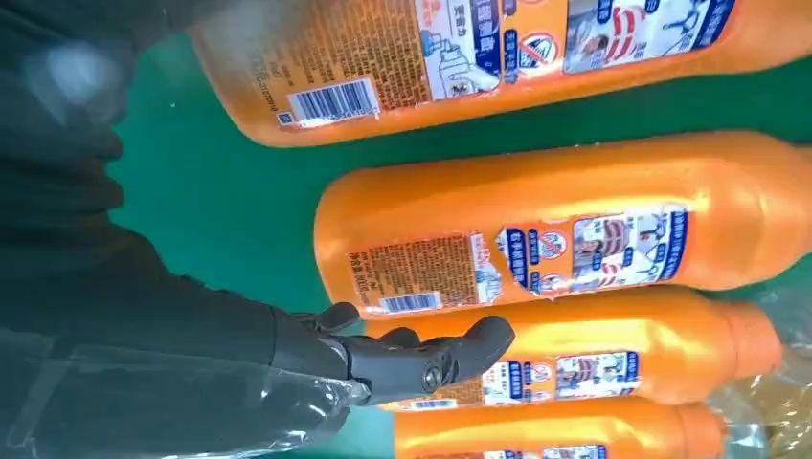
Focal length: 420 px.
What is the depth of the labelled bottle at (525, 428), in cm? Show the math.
Actual size ≈ 26.7 cm
Edges: (395, 428), (726, 428)
Size in the image = 726 - 395 = 331 px
Depth = focal length × actual size / size in the image = 420 × 26.7 / 331 = 33.9 cm
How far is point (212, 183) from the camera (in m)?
0.266
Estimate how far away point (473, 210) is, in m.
0.194
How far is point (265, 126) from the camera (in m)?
0.162
